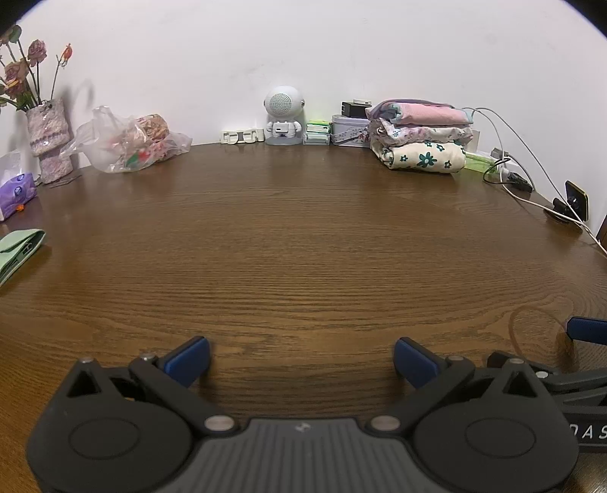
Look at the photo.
The point at (386, 85) has a depth from the camera of 20.4 inches.
The actual distance between the point at (307, 215) and the point at (386, 85) is close to 18.7 inches.
Measured from the camera, the point at (406, 158) is 15.7 inches away.
Taking depth into account, the point at (94, 217) and the point at (152, 215) are 4.2 inches apart.
The camera is separated from the point at (152, 215) by 11.6 inches.
The z-distance from the camera to the point at (442, 160) is 15.6 inches.
